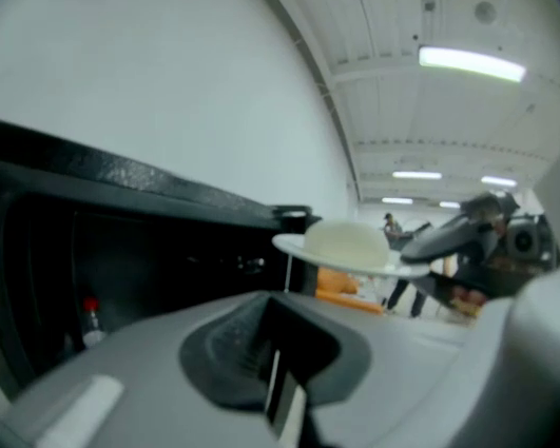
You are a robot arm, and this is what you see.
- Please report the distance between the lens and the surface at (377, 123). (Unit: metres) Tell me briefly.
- About 2.20 m.
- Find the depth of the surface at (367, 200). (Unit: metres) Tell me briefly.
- The surface at (367, 200) sits about 5.51 m away.
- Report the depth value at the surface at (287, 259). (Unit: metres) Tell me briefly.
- 0.30 m.
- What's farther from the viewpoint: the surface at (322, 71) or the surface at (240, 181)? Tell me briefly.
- The surface at (322, 71) sits farther back.
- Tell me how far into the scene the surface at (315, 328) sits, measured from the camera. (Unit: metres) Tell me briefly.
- The camera is 0.06 m from the surface at (315, 328).
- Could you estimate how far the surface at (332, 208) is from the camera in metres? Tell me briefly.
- About 2.14 m from the camera.
